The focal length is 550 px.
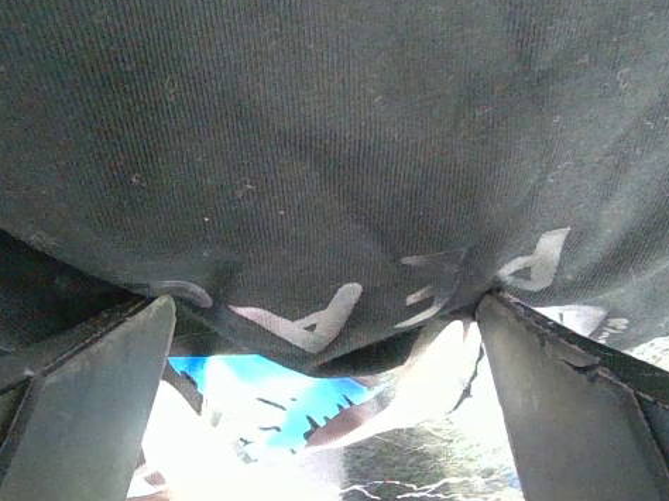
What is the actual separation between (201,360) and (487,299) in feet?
0.293

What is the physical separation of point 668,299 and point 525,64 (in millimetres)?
109

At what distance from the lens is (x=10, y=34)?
9.7 cm

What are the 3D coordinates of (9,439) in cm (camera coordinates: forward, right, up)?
(7.8, -4.6, -2.7)

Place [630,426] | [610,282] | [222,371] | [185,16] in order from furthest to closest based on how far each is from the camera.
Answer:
[222,371] > [610,282] > [185,16] > [630,426]

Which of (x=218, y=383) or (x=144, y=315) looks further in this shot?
(x=218, y=383)

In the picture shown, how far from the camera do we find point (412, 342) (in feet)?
0.550

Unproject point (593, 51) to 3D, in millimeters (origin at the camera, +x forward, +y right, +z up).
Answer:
(117, 56, 43)

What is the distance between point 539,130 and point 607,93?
0.057 ft

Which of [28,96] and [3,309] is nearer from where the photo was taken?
[28,96]

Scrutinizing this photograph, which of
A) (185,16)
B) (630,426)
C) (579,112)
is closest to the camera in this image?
(630,426)

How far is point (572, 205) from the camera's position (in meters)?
0.140

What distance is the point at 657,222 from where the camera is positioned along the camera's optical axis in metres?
0.143

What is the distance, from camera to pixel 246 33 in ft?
0.335

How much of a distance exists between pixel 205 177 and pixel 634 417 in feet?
0.294

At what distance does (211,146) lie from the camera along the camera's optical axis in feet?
0.374

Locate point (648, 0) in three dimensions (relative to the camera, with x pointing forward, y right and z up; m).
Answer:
(0.113, 0.065, 0.052)

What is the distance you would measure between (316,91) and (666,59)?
0.079 metres

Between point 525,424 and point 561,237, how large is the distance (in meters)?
0.051

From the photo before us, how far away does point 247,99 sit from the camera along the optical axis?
109 millimetres

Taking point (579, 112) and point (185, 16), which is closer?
point (185, 16)

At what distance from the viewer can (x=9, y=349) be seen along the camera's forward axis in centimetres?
13.7

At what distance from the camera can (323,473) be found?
235mm
